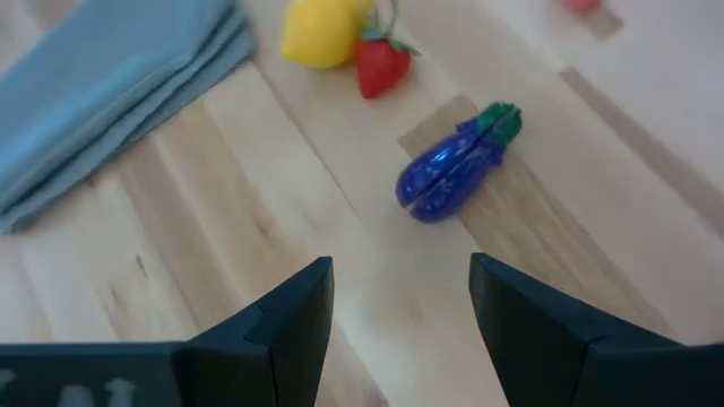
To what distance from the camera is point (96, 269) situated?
0.248m

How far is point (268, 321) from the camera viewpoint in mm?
66

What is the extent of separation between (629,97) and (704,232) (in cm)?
7.4

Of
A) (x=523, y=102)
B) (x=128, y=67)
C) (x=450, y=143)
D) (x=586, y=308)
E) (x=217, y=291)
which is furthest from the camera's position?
(x=128, y=67)

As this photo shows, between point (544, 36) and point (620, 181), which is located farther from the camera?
point (544, 36)

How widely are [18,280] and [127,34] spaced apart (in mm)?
195

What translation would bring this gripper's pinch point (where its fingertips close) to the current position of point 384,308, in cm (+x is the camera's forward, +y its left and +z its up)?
(9.0, 0.0, -3.6)

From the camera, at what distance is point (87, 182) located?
262 mm

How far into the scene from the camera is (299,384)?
0.073 meters

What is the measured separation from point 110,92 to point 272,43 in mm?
118

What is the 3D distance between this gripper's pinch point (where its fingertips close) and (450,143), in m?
0.090

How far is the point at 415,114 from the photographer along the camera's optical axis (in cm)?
21.3

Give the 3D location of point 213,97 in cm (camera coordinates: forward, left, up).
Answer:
(24.9, 10.4, 7.5)

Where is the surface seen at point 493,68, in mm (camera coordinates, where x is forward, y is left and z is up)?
(207, -73, 79)

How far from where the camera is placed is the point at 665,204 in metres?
0.176

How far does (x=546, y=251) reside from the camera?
185 mm

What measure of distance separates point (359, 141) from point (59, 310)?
0.237 metres

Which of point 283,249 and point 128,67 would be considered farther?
point 128,67

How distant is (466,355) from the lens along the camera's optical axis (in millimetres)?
185

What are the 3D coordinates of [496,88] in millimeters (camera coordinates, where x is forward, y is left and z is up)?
(205, -73, 67)

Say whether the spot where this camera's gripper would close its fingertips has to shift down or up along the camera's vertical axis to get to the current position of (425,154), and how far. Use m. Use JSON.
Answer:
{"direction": "up", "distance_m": 0.045}

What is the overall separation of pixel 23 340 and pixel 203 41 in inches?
9.52

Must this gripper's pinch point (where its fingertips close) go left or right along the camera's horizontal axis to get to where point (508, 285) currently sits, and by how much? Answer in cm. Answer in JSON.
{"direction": "right", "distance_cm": 2.2}

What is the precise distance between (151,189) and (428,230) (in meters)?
0.188

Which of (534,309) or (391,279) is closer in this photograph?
(534,309)

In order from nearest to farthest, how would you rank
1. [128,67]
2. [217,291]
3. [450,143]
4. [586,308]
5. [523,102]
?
[586,308] → [450,143] → [523,102] → [217,291] → [128,67]

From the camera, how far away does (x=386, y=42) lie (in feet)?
0.636
